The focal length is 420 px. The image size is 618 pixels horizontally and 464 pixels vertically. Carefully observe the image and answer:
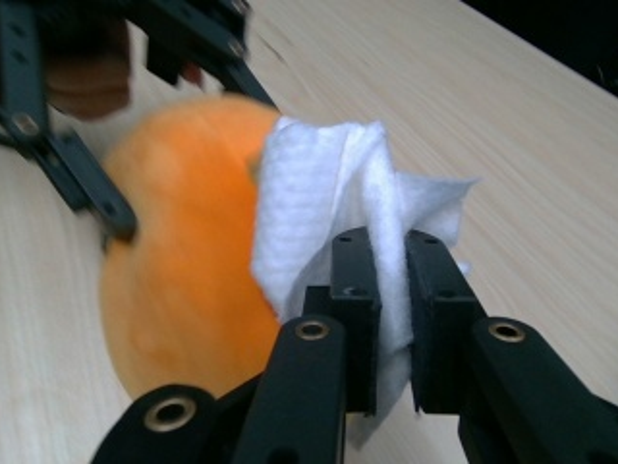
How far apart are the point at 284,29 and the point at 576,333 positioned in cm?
39.3

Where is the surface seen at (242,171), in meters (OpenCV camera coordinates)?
(-0.019, -0.017, 0.122)

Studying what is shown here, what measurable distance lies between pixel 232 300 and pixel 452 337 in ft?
0.178

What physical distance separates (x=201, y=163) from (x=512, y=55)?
49.8 centimetres

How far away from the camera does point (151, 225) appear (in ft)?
0.455

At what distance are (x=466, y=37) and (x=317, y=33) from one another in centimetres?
19.3

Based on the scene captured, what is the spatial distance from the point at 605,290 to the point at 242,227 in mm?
256

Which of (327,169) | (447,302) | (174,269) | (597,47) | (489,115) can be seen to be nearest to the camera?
(447,302)

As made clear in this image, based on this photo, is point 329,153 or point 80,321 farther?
point 80,321

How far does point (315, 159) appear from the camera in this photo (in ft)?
0.343

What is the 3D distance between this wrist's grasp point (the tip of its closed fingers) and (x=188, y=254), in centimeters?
5.6

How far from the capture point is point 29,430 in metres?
0.175

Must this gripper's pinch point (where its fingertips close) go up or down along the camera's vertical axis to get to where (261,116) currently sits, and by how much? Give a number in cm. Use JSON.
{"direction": "up", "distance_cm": 4.6}

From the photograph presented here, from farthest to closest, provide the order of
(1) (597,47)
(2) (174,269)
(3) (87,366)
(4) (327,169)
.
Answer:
(1) (597,47)
(3) (87,366)
(2) (174,269)
(4) (327,169)

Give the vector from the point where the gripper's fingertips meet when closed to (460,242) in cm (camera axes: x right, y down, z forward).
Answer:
(8.3, 0.1, 16.0)

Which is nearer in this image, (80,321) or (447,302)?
(447,302)

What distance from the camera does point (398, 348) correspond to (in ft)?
0.272

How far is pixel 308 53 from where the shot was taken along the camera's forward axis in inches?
16.53

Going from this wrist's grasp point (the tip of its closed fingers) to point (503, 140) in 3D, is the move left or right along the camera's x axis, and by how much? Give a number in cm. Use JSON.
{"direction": "right", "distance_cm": 15.5}

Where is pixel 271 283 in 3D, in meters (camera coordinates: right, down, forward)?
(-0.008, 0.012, 0.096)

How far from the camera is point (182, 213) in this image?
0.446 ft

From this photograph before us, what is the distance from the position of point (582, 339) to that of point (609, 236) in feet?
0.347

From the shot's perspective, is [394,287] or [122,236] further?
[122,236]

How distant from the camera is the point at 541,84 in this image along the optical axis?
1.462ft

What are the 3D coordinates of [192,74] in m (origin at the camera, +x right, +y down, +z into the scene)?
(-0.052, -0.071, 0.193)

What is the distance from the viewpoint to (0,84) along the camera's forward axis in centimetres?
14.4

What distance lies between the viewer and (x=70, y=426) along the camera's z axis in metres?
0.178
